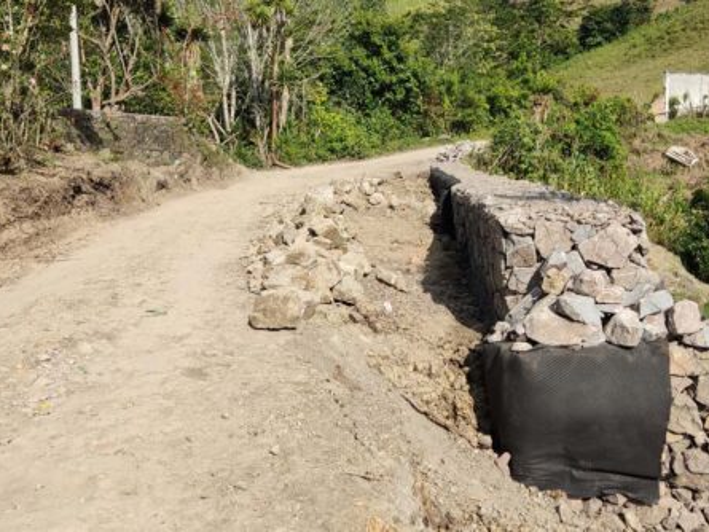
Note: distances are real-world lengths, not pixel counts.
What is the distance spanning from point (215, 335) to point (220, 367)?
0.68 meters

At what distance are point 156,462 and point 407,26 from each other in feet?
63.4

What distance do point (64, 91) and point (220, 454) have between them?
11.9 metres

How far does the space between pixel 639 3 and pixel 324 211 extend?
150 feet

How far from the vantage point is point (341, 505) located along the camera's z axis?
363cm

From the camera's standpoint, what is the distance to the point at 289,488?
12.3 feet

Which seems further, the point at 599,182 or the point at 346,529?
the point at 599,182

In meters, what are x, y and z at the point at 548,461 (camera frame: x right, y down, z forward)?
(1.35, 1.36, 4.99)

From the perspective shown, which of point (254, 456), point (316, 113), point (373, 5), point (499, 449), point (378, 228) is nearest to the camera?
point (254, 456)

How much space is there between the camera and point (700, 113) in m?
22.4

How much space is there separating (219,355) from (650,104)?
20.5 meters

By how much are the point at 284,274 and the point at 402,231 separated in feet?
11.6

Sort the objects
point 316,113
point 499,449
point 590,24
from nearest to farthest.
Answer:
point 499,449 < point 316,113 < point 590,24

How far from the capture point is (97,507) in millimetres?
3507

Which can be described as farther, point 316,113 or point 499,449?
point 316,113

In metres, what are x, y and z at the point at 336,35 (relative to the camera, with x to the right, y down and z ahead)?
(-0.48, -6.46, 20.45)

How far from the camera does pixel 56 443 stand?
4.09 metres

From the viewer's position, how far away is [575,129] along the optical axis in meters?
15.4

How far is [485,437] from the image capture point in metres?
5.38

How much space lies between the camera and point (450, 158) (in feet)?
46.8

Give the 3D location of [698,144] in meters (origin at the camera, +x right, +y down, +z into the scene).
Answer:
(9.36, -3.31, 19.34)

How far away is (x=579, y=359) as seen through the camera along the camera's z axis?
4.96 meters

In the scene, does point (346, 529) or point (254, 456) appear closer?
point (346, 529)
